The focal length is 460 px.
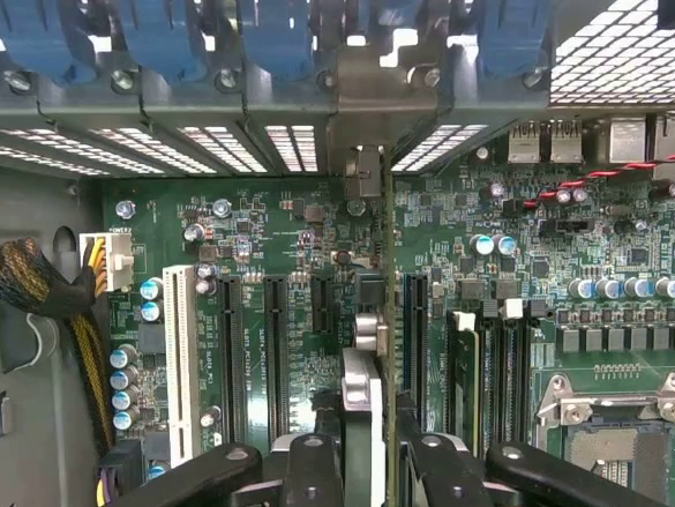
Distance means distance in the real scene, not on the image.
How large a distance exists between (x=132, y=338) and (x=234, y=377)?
1.91 inches

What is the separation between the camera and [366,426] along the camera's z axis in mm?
125

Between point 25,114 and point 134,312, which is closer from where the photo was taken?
point 25,114

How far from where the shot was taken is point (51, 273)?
0.453 ft

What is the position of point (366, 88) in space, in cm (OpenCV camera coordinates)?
(0.6, -3.3, 9.3)

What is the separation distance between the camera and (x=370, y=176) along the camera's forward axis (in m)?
0.138

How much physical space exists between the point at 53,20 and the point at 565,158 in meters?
0.180

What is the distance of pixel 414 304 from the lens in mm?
197

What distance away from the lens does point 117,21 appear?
0.086 m

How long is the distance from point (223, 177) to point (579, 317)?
0.172 meters

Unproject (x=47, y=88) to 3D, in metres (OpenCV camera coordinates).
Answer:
(-0.057, -0.032, 0.089)

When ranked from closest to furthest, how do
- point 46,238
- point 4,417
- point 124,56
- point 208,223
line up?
point 124,56
point 4,417
point 46,238
point 208,223

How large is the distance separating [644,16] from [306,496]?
11.6cm

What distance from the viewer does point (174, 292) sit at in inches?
7.42

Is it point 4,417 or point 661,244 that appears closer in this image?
point 4,417

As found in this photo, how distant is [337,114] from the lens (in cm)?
9.7

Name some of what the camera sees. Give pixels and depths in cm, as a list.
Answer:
- blue clips [278, 31]: 7.9 cm
- gpu [361, 408]: 12.5 cm

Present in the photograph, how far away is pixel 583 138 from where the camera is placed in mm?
188
